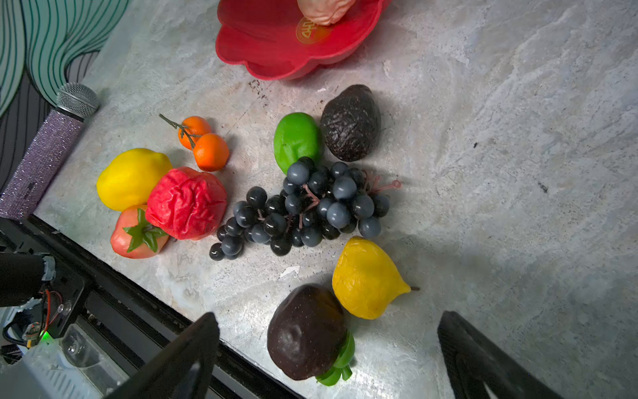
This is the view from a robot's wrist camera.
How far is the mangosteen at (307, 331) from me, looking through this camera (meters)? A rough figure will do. Roughly 0.15 meters
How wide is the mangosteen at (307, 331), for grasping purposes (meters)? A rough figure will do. Roughly 0.05 meters
